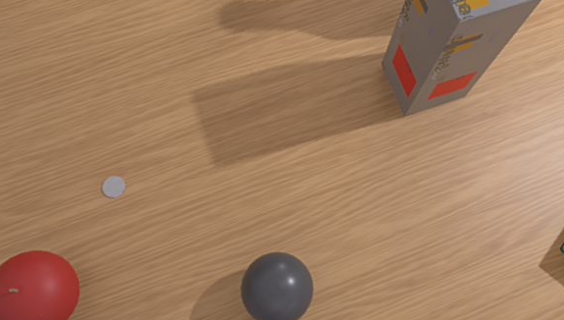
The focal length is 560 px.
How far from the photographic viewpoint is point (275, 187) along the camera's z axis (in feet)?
1.887

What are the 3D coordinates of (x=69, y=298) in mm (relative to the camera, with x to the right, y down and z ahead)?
(-185, 121, 499)

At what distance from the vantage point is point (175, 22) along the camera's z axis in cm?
63.0

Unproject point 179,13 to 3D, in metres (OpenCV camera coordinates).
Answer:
(-0.114, -0.165, 0.633)

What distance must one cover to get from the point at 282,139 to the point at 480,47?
0.220 meters

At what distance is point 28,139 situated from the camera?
1.935 ft

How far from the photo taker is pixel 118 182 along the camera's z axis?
575 mm

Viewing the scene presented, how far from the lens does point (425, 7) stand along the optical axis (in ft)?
1.505

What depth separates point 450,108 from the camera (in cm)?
60.1

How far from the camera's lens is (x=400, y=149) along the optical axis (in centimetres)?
58.7

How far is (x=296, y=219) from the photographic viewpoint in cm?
56.6

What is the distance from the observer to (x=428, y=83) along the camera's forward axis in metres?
0.520

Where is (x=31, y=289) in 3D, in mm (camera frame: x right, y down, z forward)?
(-209, 108, 480)
